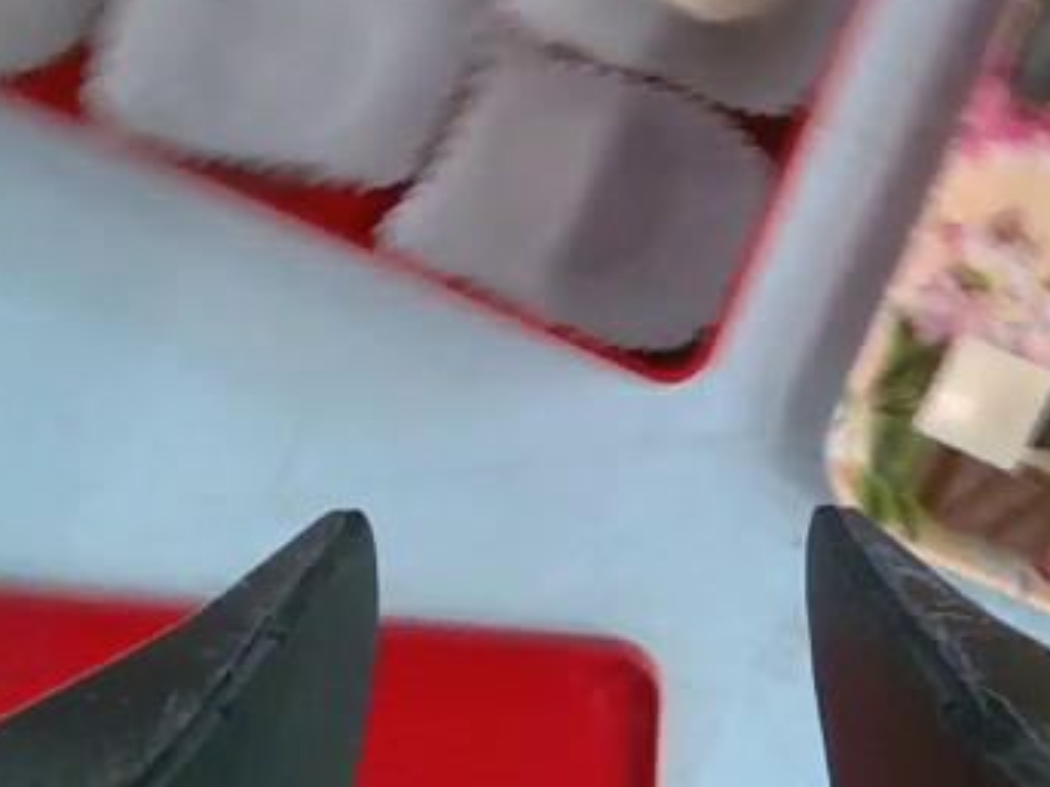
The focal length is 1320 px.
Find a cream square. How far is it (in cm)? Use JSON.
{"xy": [987, 402], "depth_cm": 32.6}
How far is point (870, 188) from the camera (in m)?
0.341
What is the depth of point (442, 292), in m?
0.348
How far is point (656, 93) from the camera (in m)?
0.326
